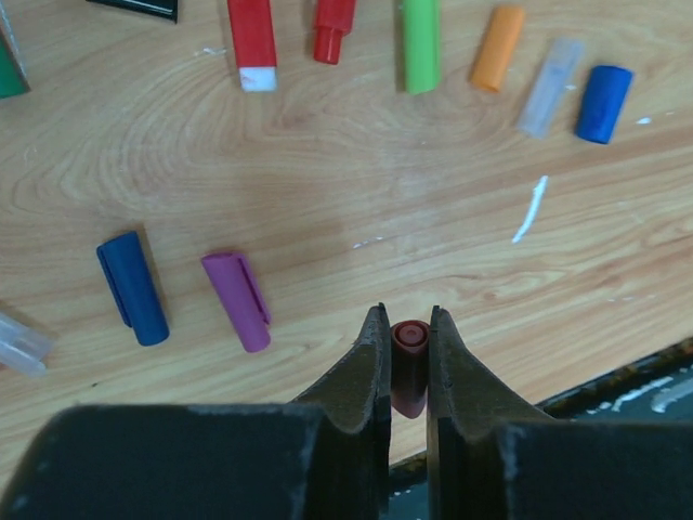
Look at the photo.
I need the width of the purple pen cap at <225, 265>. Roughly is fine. 14 mm
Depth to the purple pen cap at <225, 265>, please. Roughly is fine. 169 mm
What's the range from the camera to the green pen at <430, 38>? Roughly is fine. 169 mm
